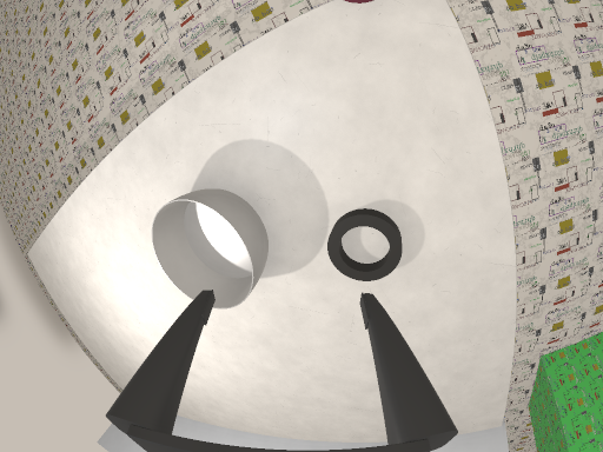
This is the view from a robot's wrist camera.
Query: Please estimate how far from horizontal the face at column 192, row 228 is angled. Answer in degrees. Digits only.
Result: 0
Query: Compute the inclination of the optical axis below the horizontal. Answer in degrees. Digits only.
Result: 60
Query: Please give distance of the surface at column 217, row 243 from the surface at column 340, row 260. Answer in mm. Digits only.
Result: 234
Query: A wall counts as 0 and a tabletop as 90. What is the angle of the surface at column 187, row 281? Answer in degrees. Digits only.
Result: 2
